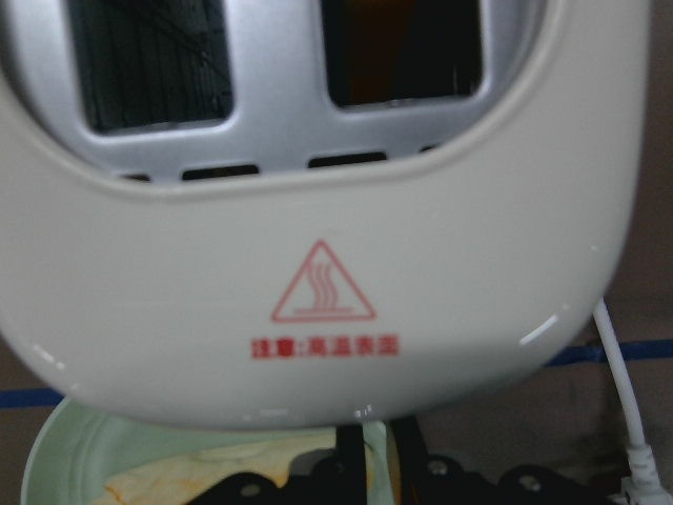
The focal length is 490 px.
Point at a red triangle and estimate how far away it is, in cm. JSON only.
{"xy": [323, 294], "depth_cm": 8.3}
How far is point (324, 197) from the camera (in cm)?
8.2
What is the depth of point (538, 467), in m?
0.11
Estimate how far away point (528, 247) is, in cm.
8.3
